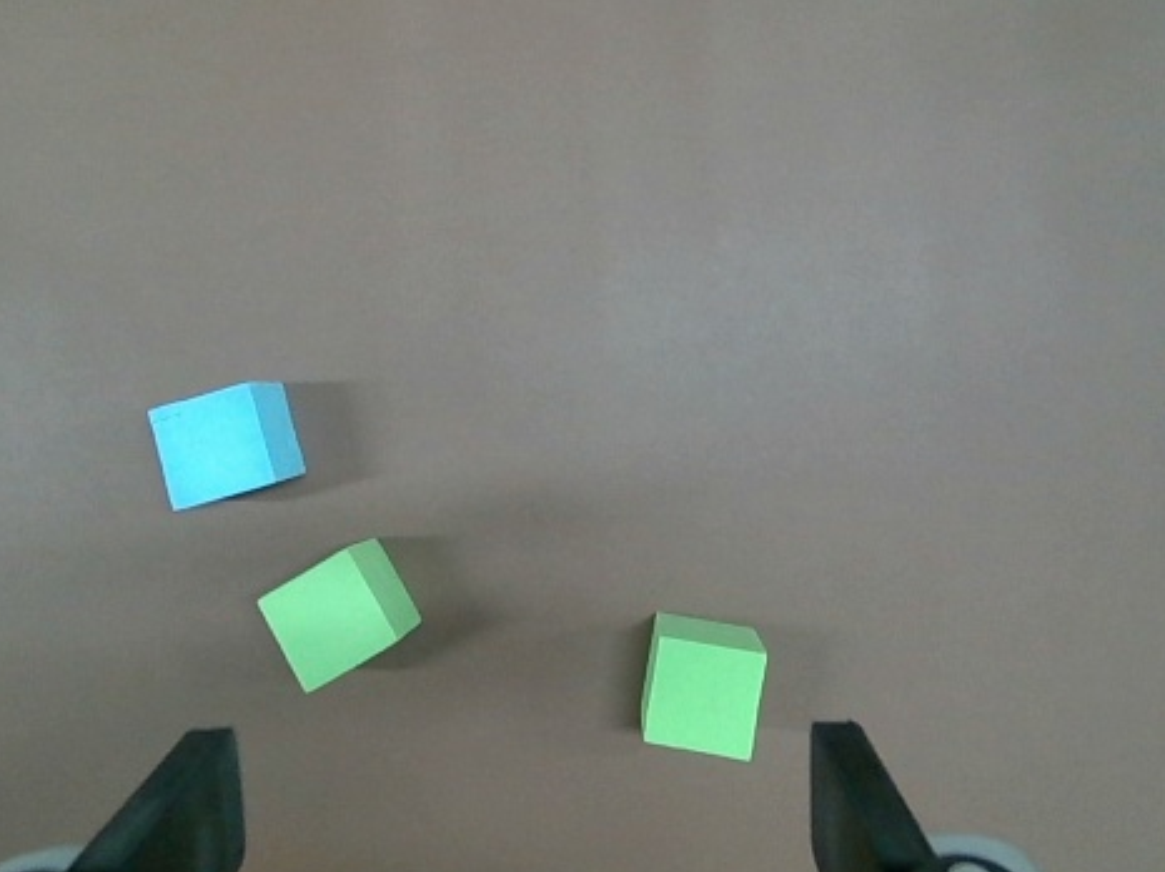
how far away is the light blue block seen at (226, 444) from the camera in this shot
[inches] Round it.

~21 inches.

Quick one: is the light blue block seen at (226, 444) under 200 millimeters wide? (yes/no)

Yes.

